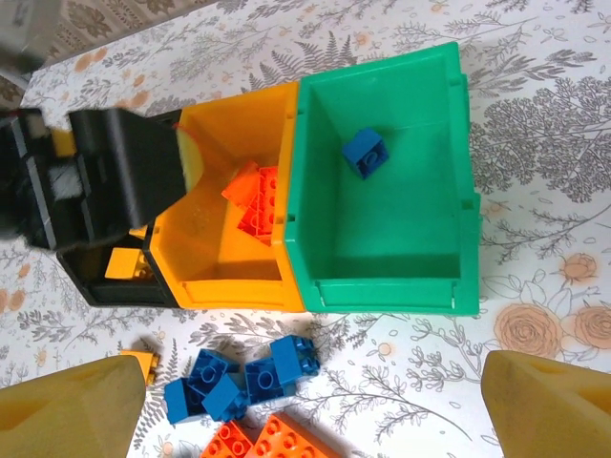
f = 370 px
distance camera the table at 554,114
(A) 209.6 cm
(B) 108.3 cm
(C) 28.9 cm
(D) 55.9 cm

C

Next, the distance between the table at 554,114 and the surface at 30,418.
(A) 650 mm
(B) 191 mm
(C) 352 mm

C

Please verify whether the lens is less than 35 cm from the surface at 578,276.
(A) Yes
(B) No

A

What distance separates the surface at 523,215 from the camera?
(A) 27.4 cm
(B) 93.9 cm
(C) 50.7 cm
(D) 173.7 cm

A

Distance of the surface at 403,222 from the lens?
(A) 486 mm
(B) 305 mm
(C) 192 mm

B

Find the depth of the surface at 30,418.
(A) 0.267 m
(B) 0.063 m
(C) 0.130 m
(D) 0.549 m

B

